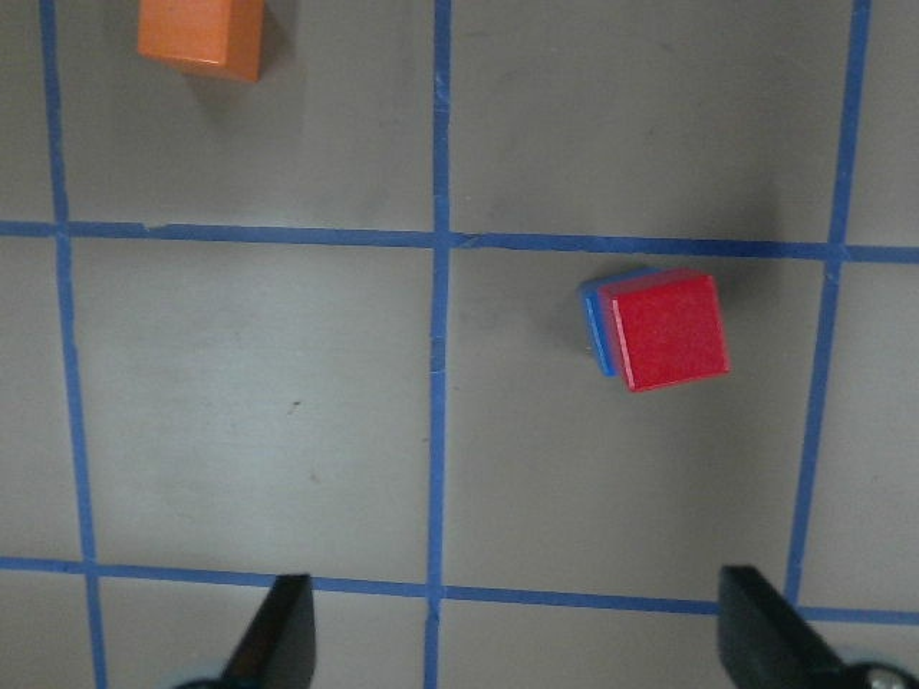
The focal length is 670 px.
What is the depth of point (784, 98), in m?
0.39
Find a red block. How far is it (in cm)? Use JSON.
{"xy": [662, 316], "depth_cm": 31.9}
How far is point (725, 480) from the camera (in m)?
0.43
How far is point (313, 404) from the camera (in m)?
0.44
